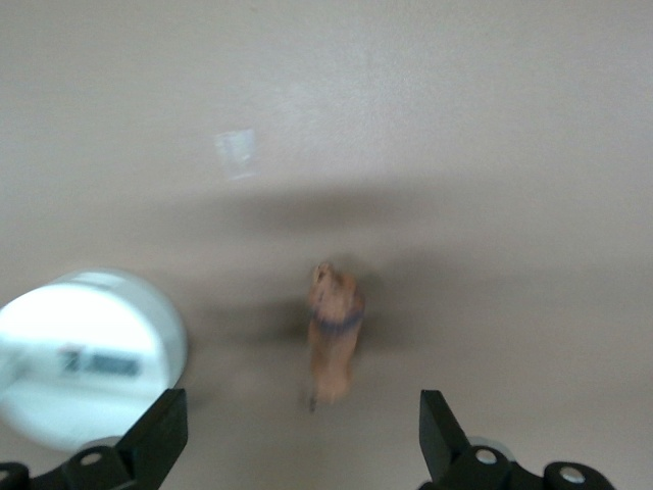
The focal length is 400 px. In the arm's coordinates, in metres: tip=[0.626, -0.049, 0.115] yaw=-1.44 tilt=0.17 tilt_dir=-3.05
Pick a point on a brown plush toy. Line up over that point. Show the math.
Brown plush toy: at (337, 301)
Going straight down, the gripper lands at: (312, 329)
Gap right in the image ≈ 0.015 m
Gap up in the image ≈ 0.020 m
Image right, in the arm's axes = (cos(yaw), sin(yaw)) = (cos(-1.44), sin(-1.44)) = (0.130, -0.991)
Image up, in the arm's axes = (-sin(yaw), cos(yaw)) = (0.991, 0.130)
Move = gap right × image right + gap up × image up = 0.015 × (0.130, -0.991) + 0.020 × (0.991, 0.130) = (0.022, -0.012) m
New position = tip + move = (0.626, -0.049) + (0.022, -0.012) = (0.648, -0.061) m
Length of the move = √(0.022² + (-0.012)²) = 0.025 m
Lined up already (within 0.02 m)? 0.025 ≥ 0.02, so no
